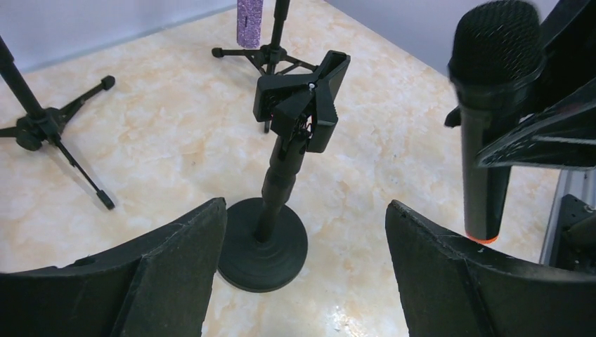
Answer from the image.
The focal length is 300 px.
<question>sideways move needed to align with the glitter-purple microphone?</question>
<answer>82 mm left or so.</answer>
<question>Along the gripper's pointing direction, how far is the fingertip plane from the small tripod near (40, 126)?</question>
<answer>165 mm from the fingertips.</answer>
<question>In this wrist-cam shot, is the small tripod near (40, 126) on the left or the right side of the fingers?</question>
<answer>Looks like left.</answer>
